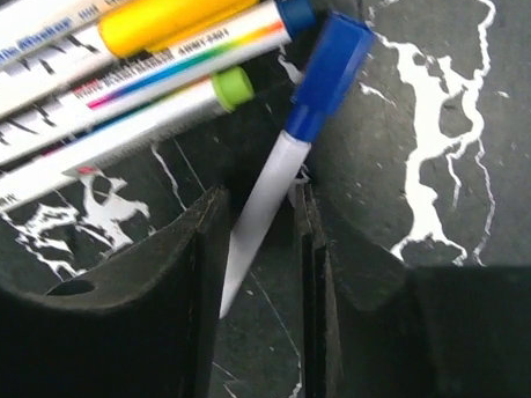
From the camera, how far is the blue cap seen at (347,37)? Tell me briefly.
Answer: The z-distance from the camera to the blue cap seen at (347,37) is 12.3 centimeters.
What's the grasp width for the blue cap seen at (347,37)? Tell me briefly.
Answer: Side to side, the width of the blue cap seen at (347,37) is about 1.2 centimeters.
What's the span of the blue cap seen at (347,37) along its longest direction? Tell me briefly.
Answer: Judging from the image, the blue cap seen at (347,37) is about 3.4 centimeters long.
